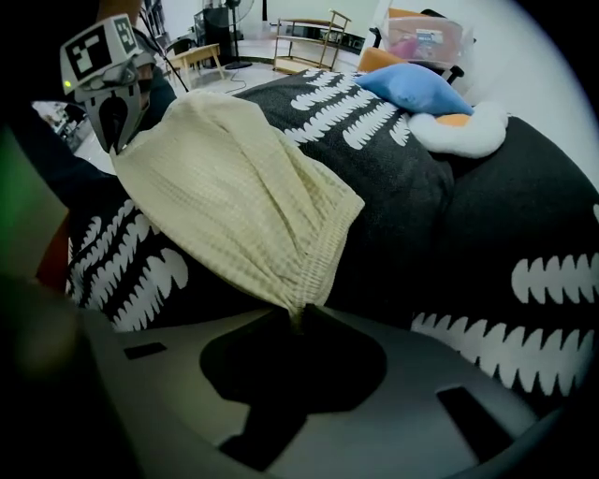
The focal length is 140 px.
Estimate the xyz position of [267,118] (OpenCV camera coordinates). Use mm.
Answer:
(-60, -217, 213)

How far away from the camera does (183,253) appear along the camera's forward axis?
0.401 ft

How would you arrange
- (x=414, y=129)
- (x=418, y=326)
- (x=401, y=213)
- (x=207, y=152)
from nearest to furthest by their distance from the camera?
(x=418, y=326), (x=207, y=152), (x=401, y=213), (x=414, y=129)

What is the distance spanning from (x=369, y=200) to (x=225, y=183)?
0.178 metres

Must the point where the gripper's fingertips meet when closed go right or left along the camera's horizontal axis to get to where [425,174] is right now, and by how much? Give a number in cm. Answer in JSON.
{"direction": "right", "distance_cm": 24.5}

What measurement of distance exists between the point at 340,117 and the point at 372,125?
69 mm

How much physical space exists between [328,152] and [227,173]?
151 millimetres

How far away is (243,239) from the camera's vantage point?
0.122 m

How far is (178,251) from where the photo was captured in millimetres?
122

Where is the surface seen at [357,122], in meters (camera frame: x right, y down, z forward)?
(0.115, -0.224, 0.221)

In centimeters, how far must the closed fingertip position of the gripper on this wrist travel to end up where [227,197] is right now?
11.3

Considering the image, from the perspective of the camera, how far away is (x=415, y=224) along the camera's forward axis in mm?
172

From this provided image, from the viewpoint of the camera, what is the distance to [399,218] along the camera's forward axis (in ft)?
0.566

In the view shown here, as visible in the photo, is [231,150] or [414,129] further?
[414,129]

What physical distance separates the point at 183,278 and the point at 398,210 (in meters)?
0.268

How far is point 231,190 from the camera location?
0.427 feet

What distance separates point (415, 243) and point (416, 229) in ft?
0.080

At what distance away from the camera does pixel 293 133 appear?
205 millimetres

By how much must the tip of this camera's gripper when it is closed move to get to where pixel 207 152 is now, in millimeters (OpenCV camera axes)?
(-103, -152, 30)

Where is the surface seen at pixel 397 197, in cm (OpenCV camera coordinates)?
(14.7, -5.7, 18.4)

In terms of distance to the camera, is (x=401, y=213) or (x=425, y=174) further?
(x=425, y=174)

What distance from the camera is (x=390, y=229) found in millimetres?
164

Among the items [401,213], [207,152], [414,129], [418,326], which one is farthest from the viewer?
[414,129]

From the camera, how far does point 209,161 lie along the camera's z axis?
0.443 ft

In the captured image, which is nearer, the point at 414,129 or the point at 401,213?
the point at 401,213

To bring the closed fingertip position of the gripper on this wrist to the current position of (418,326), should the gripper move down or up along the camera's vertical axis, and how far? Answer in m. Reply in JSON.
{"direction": "down", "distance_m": 0.045}

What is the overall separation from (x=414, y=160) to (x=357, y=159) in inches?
5.43
